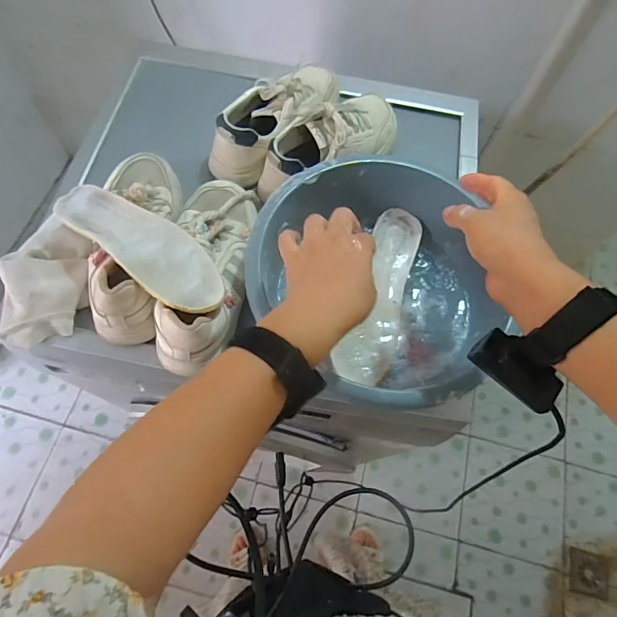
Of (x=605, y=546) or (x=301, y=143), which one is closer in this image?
(x=301, y=143)

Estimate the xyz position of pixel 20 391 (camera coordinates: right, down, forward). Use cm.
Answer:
(-88.4, 25.6, 130.4)

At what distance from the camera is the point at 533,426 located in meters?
1.309

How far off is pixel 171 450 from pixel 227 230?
349mm

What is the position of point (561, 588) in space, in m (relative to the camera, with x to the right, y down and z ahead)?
(0.721, 0.800, 1.212)

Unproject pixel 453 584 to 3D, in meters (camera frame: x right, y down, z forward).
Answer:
(0.405, 0.772, 1.188)

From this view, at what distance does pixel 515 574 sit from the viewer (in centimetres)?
121.3

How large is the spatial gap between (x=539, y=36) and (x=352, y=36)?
1.245 ft

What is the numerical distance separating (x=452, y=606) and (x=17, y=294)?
1298 mm

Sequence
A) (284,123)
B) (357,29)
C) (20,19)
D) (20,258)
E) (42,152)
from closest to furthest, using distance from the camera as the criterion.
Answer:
(20,258), (284,123), (357,29), (20,19), (42,152)

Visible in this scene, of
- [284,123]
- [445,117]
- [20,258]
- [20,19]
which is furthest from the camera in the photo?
[20,19]

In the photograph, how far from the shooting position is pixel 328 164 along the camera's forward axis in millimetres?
505

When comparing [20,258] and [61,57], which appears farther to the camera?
[61,57]

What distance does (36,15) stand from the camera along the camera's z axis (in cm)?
120.8

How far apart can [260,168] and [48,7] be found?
1.115m

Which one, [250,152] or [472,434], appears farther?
[472,434]

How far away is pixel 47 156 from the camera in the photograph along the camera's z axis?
1.527 meters

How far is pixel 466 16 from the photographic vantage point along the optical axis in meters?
0.870

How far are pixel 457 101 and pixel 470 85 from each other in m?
0.283

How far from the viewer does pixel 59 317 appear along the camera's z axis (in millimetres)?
512

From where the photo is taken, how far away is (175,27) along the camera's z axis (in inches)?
39.83

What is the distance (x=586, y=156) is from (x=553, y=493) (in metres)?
1.014

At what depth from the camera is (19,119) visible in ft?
4.687
